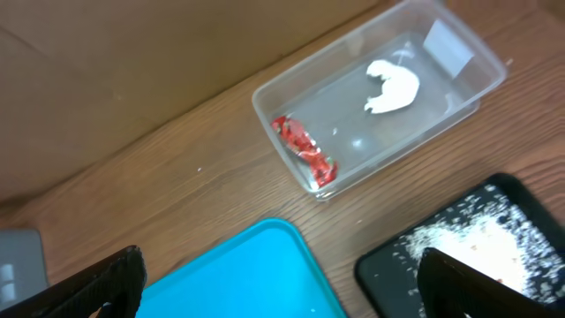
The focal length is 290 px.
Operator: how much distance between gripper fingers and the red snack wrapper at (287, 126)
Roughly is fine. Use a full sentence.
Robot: The distance separating the red snack wrapper at (287, 126) from the fingertips is 15 inches.
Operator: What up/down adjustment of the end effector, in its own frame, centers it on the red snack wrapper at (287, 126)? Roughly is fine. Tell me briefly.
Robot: Go 3 inches down.
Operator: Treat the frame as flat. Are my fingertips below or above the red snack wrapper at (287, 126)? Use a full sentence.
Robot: In the frame, the fingertips are below the red snack wrapper at (287, 126).
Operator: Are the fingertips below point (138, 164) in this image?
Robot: Yes.
